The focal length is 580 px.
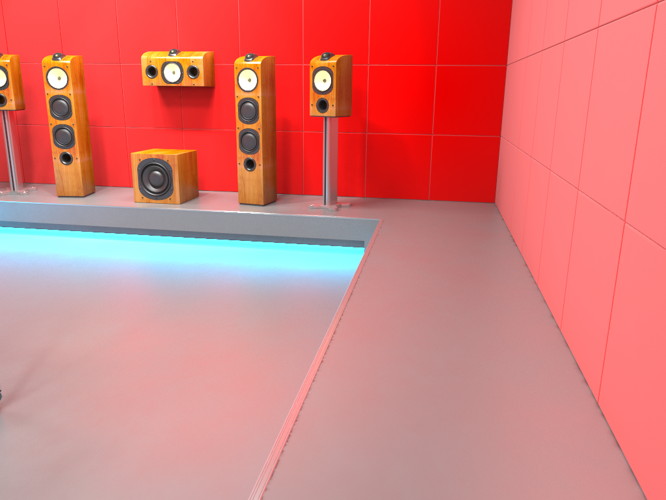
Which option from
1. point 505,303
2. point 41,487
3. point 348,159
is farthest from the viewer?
point 348,159

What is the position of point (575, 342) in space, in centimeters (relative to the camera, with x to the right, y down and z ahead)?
(76, 29, 181)

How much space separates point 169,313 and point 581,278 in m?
1.88

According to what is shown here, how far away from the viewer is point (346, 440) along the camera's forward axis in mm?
1374

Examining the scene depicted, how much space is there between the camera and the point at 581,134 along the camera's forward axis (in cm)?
189

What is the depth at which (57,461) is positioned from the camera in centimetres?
169

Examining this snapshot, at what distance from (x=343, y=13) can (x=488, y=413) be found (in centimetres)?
350

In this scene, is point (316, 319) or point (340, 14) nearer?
point (316, 319)

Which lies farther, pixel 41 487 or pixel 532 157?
pixel 532 157

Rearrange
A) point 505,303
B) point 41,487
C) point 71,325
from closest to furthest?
1. point 41,487
2. point 505,303
3. point 71,325

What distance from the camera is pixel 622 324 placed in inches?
54.6

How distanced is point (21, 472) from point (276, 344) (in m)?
1.08

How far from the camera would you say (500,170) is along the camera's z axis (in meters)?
4.15

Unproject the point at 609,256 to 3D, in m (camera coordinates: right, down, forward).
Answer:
(0.73, 0.02, 1.52)

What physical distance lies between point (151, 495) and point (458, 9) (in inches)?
147

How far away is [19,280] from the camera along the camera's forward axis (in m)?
3.26

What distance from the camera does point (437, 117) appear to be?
4.31 meters

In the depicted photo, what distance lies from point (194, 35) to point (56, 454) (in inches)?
141

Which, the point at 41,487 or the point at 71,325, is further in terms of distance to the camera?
the point at 71,325

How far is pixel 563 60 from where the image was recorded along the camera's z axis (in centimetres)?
223

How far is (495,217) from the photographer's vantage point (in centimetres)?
388

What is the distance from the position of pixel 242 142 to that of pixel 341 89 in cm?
80

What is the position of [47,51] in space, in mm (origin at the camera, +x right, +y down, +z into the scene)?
(-2330, -1618, 4712)
